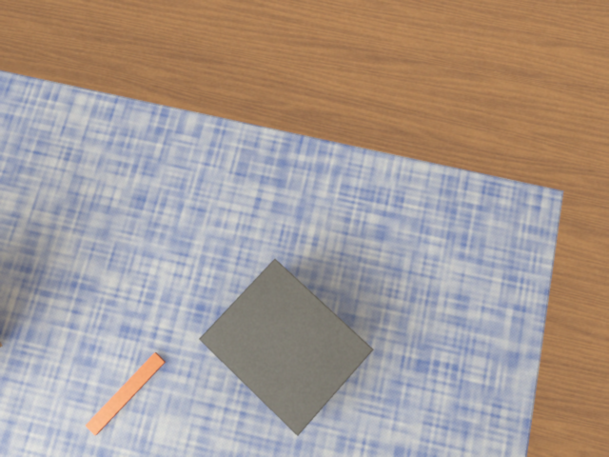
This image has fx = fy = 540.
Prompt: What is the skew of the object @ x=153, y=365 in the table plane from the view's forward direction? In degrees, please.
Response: around 46°

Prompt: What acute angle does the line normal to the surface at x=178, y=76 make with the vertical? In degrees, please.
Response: around 0°

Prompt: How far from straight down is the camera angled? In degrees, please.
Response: around 12°

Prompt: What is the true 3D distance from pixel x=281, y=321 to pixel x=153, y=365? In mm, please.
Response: around 111 millimeters

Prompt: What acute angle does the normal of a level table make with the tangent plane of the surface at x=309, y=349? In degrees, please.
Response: around 90°

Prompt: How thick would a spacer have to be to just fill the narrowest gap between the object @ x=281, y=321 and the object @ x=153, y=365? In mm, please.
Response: around 38 millimeters

